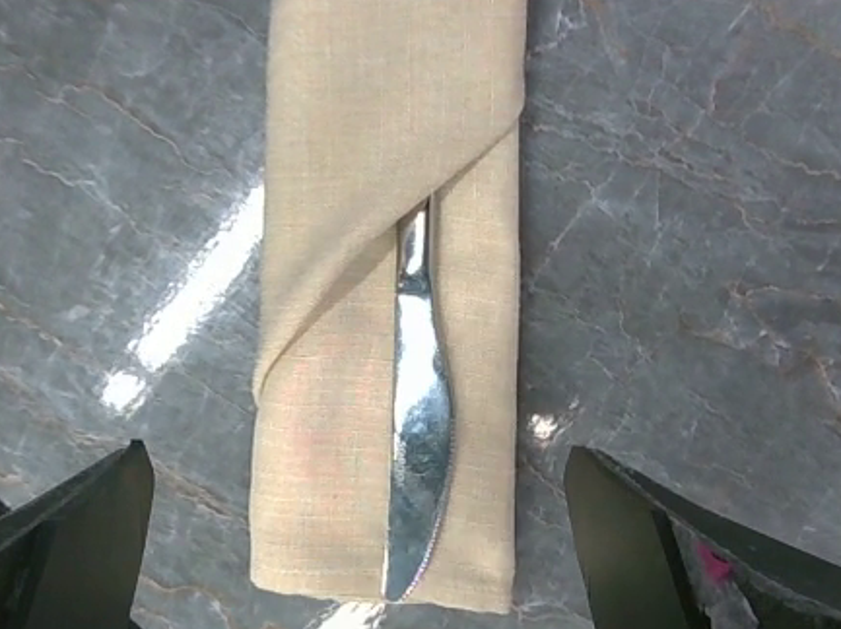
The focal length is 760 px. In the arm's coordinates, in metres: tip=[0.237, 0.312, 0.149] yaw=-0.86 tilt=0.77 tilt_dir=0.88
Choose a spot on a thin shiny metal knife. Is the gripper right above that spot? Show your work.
Thin shiny metal knife: pixel (420, 369)
Spot straight below the gripper: (412, 387)
Gap right in the picture ≈ 0.002 m
Gap up in the picture ≈ 0.006 m
Picture right, in the arm's axes = (cos(yaw), sin(yaw)) = (cos(-0.86), sin(-0.86)) = (0.652, -0.758)
Picture up, in the arm's axes = (-sin(yaw), cos(yaw)) = (0.758, 0.652)
Move = gap right · picture right + gap up · picture up = 0.002 · (0.652, -0.758) + 0.006 · (0.758, 0.652) = (0.006, 0.002) m
Goal = tip + move = (0.237, 0.312) + (0.006, 0.002) = (0.243, 0.314) m
Length of the move = √(0.006² + 0.002²) = 0.006 m
Lined up (within 0.02 m)? 0.006 < 0.02, so yes
